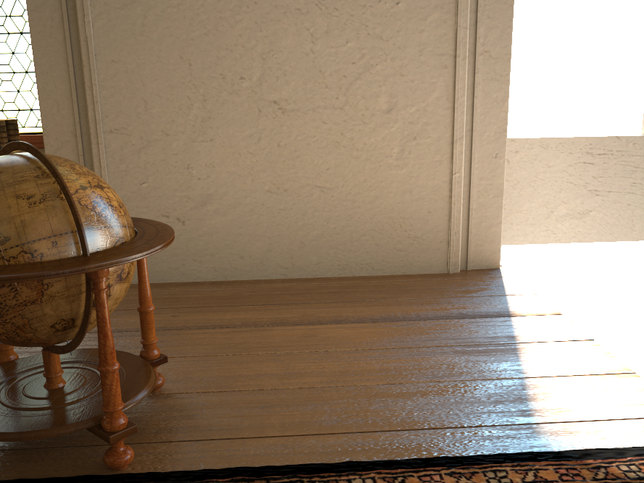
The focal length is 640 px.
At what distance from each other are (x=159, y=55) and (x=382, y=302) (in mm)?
2723

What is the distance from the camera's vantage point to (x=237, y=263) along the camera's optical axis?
5783mm

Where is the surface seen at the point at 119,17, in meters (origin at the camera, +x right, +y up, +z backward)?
(-1.63, 1.81, -5.27)

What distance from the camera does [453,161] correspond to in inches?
223

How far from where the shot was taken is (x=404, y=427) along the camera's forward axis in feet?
10.5

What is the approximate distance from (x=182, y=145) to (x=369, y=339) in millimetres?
2414

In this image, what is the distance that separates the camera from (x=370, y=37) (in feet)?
17.7

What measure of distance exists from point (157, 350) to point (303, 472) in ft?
4.08

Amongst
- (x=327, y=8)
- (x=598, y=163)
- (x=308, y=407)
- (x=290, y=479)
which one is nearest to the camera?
(x=290, y=479)

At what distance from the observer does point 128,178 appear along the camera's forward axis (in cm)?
556

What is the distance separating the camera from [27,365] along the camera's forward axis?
136 inches

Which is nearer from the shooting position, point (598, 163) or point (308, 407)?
point (308, 407)

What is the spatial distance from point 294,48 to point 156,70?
45.6 inches

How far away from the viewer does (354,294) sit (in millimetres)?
5334

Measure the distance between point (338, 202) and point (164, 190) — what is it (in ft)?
4.97

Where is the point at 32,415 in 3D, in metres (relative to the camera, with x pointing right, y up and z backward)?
(-1.31, -0.79, -2.90)

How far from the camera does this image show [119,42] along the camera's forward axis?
531cm

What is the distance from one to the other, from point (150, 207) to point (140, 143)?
0.55 m

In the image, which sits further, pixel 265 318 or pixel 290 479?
pixel 265 318

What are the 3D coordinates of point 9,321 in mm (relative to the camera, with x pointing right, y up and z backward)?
(-1314, -336, -2713)

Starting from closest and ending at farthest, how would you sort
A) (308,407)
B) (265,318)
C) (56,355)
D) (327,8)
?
(56,355) → (308,407) → (265,318) → (327,8)

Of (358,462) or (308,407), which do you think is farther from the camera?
(308,407)

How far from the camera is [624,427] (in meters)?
3.14
